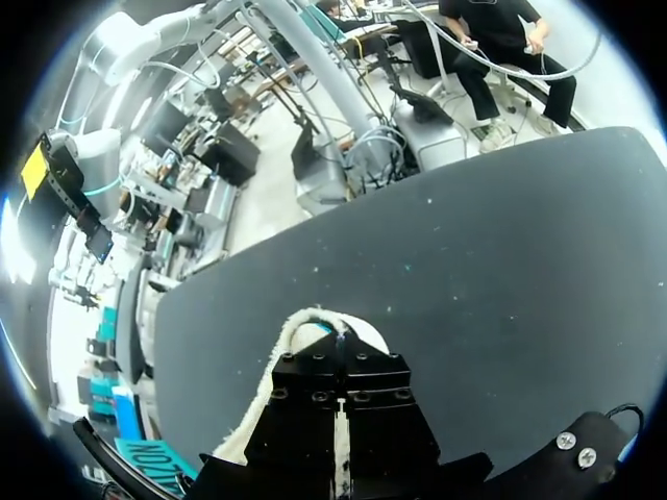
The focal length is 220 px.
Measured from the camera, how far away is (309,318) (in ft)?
0.45

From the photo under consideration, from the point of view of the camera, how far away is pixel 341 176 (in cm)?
92.3

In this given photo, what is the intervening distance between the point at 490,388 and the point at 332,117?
6.682 ft

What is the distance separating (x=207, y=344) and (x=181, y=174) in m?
3.01

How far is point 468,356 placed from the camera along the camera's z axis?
4.93 inches

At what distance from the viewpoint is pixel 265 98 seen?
2.89 meters

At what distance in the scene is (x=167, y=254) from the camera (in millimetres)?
2375

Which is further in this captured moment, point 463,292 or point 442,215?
point 442,215

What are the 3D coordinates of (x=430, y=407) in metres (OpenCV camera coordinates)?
(0.067, 0.111, 0.123)

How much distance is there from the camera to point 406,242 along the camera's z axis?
18.1cm

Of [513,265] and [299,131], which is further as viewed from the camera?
[299,131]

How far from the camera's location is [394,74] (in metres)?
0.79

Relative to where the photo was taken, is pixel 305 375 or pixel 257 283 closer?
pixel 305 375

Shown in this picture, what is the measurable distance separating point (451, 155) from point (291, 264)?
859mm

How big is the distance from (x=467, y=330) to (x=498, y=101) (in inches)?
66.29

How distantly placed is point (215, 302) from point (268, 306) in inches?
4.85

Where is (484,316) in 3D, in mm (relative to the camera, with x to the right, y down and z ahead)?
(104, 43, 130)

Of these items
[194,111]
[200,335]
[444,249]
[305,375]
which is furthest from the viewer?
[194,111]

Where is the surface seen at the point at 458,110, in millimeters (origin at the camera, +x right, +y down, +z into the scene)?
(780, -956, 1065)

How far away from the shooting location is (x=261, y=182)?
5.867ft

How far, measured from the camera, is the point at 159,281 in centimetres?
92.6

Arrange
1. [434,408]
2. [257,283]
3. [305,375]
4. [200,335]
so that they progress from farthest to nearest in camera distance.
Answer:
[200,335] → [257,283] → [434,408] → [305,375]

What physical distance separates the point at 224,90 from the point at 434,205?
13.778ft
